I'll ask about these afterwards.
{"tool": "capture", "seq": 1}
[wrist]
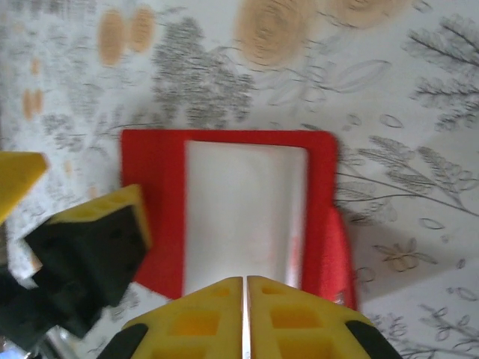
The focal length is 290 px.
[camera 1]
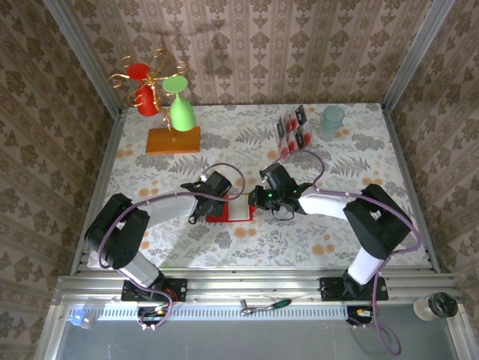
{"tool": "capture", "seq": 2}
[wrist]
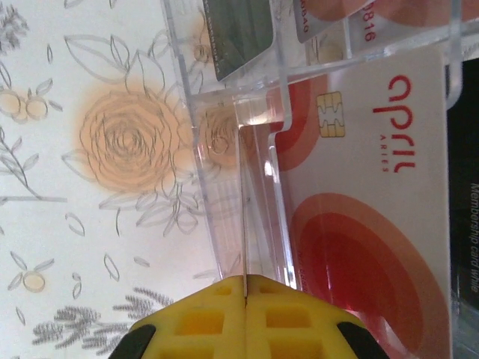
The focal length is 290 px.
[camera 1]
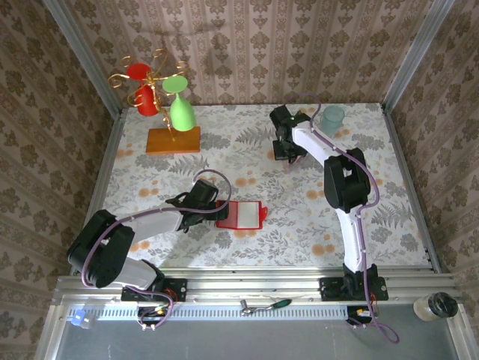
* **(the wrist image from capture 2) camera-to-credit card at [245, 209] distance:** 12.5 cm
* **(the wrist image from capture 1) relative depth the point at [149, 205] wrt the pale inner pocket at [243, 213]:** 5.1 cm
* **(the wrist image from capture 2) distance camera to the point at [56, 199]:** 12.3 cm
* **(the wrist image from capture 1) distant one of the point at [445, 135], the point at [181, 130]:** the point at [181, 130]
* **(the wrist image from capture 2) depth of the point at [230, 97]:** 11.8 cm
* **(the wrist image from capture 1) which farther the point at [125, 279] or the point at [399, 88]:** the point at [125, 279]
